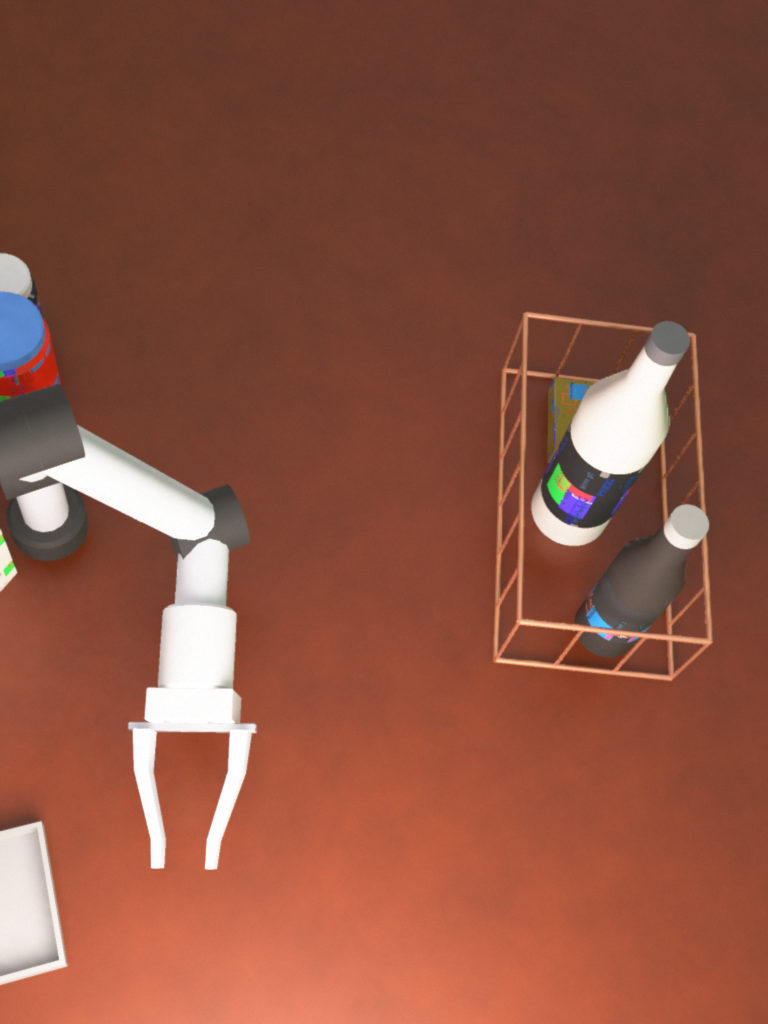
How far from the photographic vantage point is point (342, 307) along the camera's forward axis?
1.265 meters

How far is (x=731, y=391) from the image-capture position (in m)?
1.278

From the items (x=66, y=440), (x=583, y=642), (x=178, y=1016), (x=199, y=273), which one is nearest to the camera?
(x=66, y=440)

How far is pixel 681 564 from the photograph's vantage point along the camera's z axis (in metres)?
0.980

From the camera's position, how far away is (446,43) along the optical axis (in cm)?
144.7

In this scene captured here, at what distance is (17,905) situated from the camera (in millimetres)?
973

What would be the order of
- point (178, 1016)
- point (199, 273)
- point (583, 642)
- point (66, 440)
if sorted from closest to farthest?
point (66, 440), point (178, 1016), point (583, 642), point (199, 273)

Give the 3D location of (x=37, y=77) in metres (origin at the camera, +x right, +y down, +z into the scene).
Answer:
(-0.384, -0.481, 1.350)

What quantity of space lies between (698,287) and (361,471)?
0.445m

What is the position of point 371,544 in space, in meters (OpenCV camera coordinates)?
(-0.012, 0.031, 1.151)

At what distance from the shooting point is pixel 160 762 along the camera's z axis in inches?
40.91

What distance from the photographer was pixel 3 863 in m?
0.986

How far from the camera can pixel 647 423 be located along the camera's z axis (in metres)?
0.991

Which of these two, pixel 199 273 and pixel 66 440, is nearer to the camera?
pixel 66 440

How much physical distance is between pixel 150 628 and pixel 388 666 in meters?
0.216

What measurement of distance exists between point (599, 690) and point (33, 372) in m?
0.576

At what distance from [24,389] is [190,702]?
12.76 inches

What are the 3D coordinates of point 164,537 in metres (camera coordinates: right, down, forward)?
(-0.203, 0.024, 1.129)

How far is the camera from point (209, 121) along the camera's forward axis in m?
1.352

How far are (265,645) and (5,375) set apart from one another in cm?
32.4

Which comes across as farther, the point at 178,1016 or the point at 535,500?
the point at 535,500

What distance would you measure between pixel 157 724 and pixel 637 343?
657 mm

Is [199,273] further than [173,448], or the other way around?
[199,273]
